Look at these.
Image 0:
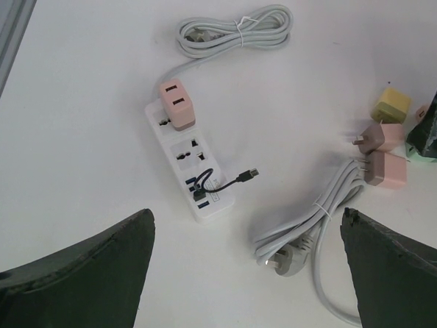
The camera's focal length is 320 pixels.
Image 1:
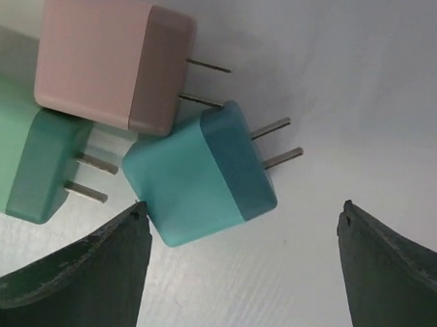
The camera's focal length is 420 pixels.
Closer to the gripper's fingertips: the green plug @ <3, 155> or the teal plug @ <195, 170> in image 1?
teal plug

